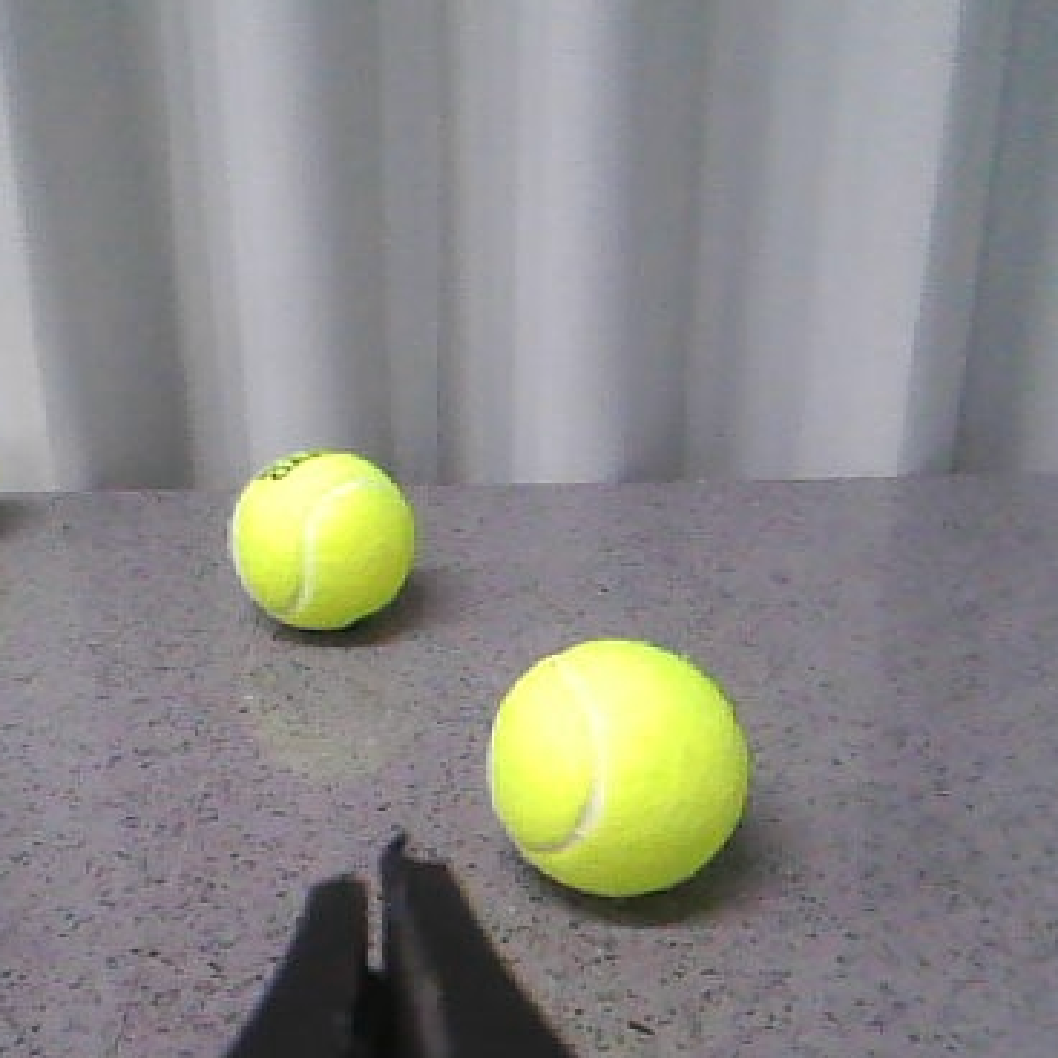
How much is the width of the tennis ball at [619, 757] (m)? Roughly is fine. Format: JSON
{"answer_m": 0.07}
